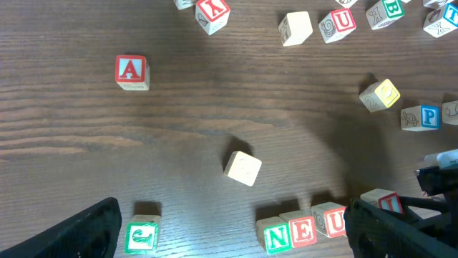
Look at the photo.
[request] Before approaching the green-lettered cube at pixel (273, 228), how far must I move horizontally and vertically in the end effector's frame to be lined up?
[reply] 4.7 cm right, then 13.6 cm down.
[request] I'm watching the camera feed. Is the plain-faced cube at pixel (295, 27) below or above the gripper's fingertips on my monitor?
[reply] Above.
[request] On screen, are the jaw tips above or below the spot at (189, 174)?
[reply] Below.
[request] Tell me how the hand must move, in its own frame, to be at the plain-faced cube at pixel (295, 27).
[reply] 8.1 cm right, then 5.9 cm up, then 24.3 cm forward.
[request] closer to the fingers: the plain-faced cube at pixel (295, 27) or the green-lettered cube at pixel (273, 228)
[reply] The green-lettered cube.
